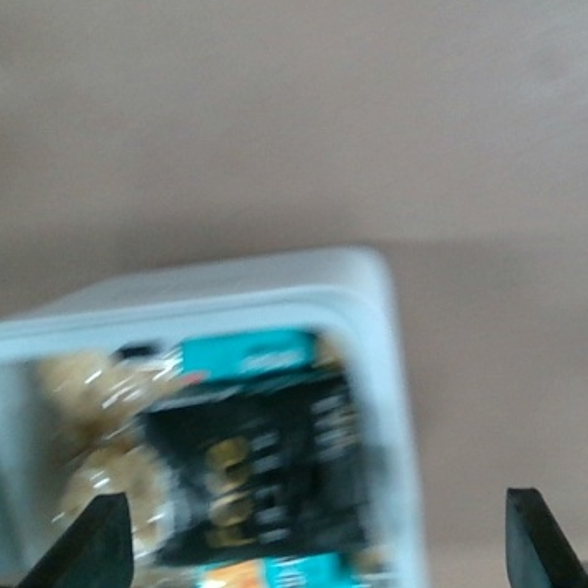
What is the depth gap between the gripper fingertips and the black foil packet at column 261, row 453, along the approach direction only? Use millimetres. About 39 millimetres.
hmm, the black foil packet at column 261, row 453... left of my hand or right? Left!
